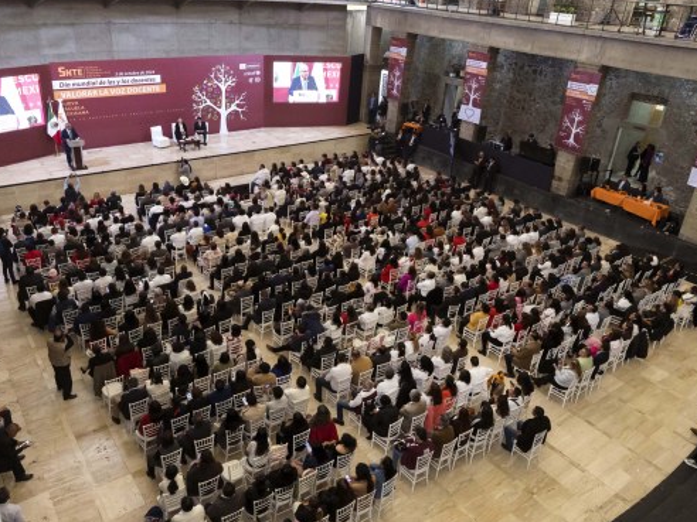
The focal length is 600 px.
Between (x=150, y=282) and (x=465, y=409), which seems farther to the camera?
(x=150, y=282)

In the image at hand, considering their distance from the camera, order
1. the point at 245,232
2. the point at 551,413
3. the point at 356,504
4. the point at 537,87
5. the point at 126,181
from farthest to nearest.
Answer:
the point at 537,87 → the point at 126,181 → the point at 245,232 → the point at 551,413 → the point at 356,504

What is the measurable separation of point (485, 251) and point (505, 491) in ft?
24.1

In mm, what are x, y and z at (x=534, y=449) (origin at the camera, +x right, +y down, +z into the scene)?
(2946, 2986, 9565)

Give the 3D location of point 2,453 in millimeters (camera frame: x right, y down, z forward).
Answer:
(-4737, 2635, 7995)

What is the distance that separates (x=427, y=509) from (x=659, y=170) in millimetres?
16203

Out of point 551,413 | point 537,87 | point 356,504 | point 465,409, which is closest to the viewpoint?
point 356,504

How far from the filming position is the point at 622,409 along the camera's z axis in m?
11.3

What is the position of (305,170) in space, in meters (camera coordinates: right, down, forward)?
(-1.44, -3.01, 19.85)

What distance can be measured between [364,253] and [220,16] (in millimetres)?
14081

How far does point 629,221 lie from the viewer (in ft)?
60.8

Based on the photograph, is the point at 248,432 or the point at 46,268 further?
the point at 46,268

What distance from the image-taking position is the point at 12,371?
10779 mm

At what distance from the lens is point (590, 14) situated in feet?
61.9

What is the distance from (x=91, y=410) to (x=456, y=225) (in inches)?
429

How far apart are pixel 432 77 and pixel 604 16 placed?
9.03m

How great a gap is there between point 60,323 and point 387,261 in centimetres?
736

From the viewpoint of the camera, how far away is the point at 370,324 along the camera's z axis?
11.9m

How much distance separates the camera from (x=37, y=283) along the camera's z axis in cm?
1200

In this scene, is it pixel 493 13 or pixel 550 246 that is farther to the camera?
pixel 493 13

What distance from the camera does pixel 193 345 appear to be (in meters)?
10.2

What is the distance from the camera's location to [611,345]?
11354 millimetres

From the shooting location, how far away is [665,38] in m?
16.5
